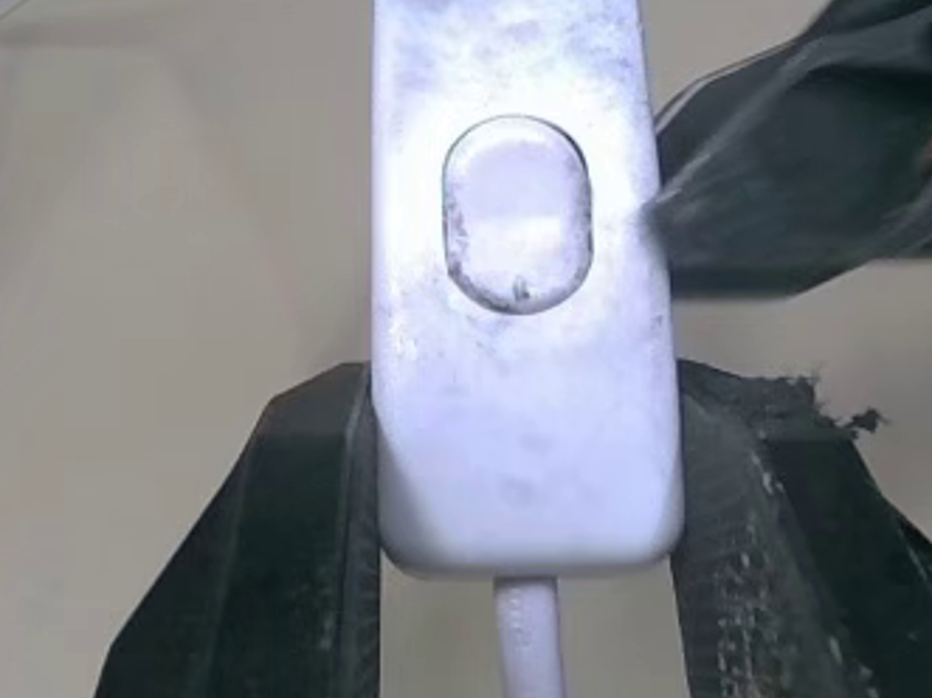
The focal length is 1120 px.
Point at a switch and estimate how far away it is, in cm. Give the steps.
Pixel: (527, 251)
Opposite edges: (443, 215), (589, 215)
Size in the image = 589 − 443 = 146 px
Physical size ≈ 1.2 cm
Depth = focal length × physical size ÷ size in the image = 1120 × 1.2 ÷ 146 = 9.2 cm
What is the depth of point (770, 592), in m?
0.070
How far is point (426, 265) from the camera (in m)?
0.094
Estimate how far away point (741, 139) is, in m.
0.084
